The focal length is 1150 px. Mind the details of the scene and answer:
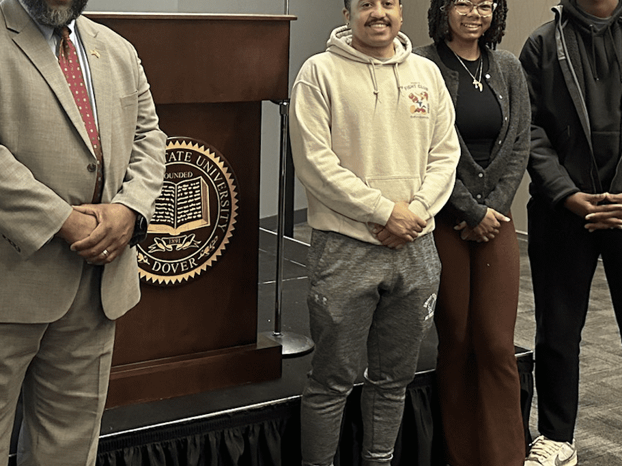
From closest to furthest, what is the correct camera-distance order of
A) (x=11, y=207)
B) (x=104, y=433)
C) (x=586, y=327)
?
1. (x=11, y=207)
2. (x=104, y=433)
3. (x=586, y=327)

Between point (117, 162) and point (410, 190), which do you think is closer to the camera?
point (117, 162)

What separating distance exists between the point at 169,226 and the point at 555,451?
1367 mm

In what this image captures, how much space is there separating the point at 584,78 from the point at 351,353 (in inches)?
39.8

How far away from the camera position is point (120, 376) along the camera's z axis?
9.49 feet

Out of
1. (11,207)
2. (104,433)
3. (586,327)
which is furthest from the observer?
(586,327)

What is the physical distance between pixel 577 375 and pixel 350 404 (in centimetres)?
74

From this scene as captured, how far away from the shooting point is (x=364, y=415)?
292 centimetres

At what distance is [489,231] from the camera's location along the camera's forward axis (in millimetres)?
2885

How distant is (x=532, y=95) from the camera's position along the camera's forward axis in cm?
317

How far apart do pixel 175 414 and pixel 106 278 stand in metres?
0.65

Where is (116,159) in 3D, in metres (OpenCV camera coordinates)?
(-0.40, -0.15, 2.32)

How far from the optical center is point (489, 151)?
9.70 feet

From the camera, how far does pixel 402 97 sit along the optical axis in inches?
108

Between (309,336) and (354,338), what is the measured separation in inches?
32.7

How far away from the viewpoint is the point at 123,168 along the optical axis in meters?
2.35

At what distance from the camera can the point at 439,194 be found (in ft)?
9.02

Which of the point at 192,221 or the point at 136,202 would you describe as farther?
the point at 192,221

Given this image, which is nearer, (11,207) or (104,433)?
(11,207)

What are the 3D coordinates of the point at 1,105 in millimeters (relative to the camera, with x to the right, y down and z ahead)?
(-596, -246, 2181)

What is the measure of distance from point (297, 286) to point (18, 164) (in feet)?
7.29

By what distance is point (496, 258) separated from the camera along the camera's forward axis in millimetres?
2936

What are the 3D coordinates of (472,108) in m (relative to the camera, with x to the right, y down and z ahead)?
(0.41, -0.32, 2.90)
